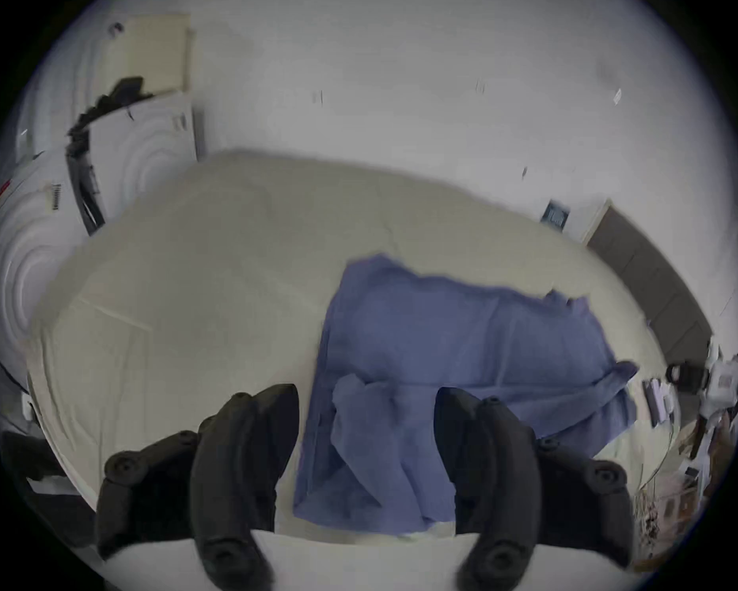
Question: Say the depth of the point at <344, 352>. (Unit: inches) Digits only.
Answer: 9.7

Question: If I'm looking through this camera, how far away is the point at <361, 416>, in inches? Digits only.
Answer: 7.5

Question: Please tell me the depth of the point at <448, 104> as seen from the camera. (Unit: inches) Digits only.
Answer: 25.6

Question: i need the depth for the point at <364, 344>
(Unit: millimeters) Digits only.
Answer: 258

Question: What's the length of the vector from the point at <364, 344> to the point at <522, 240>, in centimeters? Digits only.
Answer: 64.1

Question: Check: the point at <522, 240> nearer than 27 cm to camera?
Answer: no

